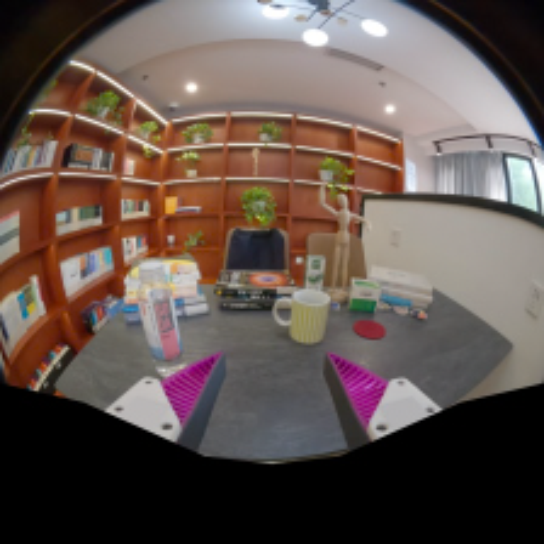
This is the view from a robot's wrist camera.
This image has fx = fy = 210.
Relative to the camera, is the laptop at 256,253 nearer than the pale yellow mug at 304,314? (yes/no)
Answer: No
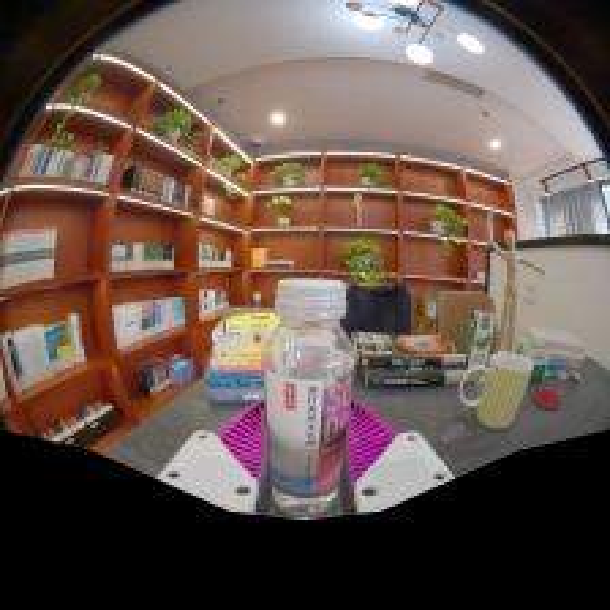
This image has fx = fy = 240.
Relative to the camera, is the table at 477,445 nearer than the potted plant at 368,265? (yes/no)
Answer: Yes
